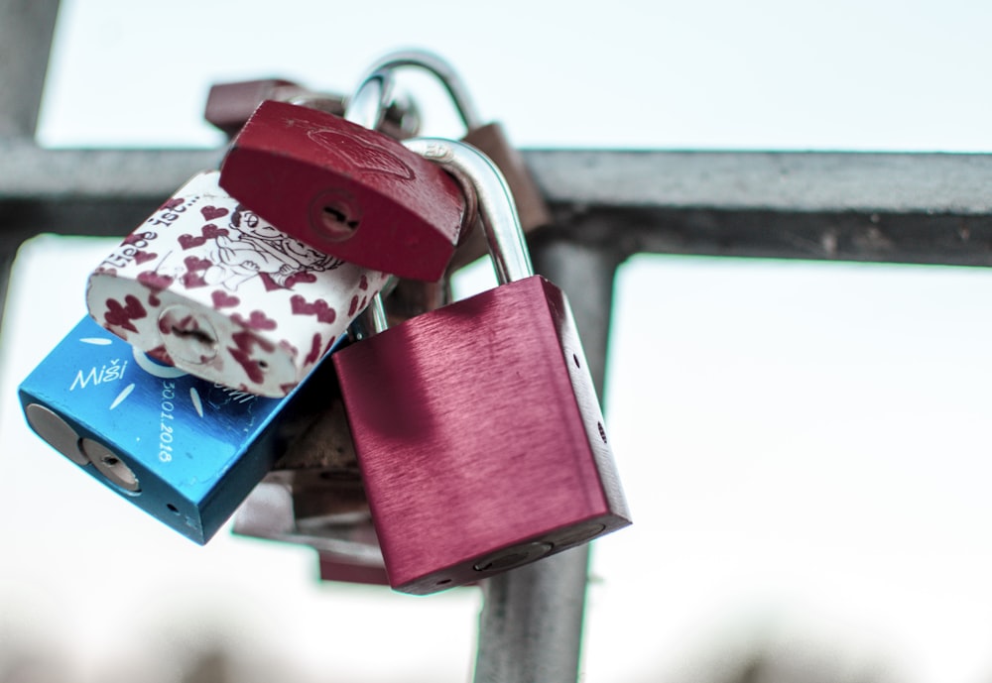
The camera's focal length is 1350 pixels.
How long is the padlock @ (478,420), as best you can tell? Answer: 65 mm
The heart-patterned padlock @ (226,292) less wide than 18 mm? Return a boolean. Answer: False
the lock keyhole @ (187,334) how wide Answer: 11 mm
